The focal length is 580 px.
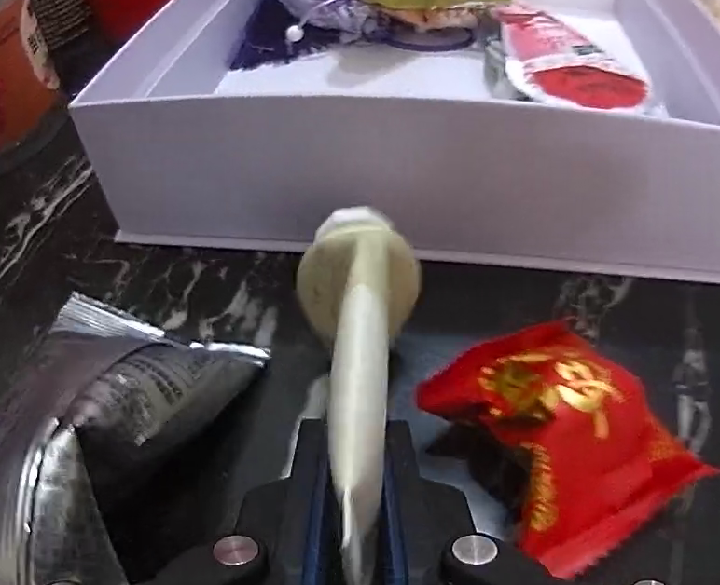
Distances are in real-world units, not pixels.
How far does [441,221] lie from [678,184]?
0.072m

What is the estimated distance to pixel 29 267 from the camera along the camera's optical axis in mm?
195

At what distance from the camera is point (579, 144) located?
0.142 m

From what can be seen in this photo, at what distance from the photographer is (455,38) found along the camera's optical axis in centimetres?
27.1

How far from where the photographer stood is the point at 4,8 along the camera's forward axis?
0.198 meters

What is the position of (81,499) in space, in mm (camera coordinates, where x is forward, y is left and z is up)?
(94, 52, -39)

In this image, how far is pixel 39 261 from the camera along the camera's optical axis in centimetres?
19.7

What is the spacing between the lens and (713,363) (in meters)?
0.149

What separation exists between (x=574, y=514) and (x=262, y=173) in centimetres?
12.4

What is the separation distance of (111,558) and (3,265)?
15.0 centimetres

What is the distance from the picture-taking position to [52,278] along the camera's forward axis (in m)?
0.190

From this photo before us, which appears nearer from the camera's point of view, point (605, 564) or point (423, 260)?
point (605, 564)

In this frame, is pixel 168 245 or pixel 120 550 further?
pixel 168 245

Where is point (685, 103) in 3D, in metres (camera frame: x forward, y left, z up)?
(0.208, -0.139, 0.080)

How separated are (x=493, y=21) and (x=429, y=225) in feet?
0.465

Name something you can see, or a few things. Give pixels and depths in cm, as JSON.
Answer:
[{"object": "white tube", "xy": [362, 339], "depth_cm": 10.7}]

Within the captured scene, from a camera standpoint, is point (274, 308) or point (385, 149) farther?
point (274, 308)

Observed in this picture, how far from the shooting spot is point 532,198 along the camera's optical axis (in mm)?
158
